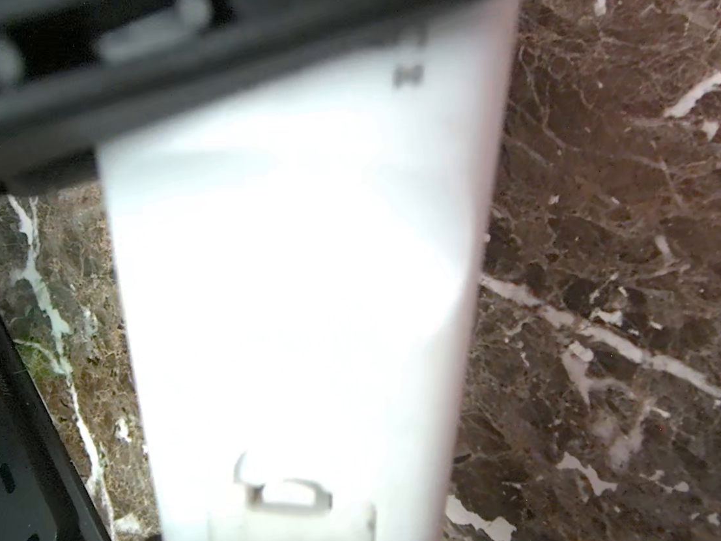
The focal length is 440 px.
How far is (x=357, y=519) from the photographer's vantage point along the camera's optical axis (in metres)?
0.06

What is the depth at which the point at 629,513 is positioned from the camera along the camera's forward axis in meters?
0.15

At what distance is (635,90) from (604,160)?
0.103 ft

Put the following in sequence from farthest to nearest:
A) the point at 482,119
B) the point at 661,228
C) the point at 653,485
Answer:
the point at 661,228 → the point at 653,485 → the point at 482,119

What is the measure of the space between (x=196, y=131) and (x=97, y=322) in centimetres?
23.1

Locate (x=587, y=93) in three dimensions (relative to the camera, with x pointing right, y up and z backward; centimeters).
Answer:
(9.8, 7.1, -20.1)

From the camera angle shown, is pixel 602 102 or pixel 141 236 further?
pixel 602 102

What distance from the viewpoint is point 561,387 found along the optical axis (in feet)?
0.56

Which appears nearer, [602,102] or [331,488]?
[331,488]

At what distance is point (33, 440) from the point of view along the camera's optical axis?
22.0 centimetres

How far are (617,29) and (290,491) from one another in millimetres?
229

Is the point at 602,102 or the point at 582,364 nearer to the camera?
the point at 582,364

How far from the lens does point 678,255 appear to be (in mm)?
173

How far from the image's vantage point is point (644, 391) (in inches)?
6.41

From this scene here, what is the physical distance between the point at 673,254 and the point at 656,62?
7.9cm

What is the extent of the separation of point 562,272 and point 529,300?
0.02 m

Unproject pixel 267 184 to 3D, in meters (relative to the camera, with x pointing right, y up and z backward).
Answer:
(-0.010, 0.009, -0.049)

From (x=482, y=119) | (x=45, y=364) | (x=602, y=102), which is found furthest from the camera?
(x=45, y=364)

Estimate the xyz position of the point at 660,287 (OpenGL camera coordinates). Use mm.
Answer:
(114, -7, -171)

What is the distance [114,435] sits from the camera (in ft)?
0.70

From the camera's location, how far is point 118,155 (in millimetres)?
48

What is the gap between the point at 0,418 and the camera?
222mm

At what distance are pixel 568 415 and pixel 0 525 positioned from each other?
271 mm
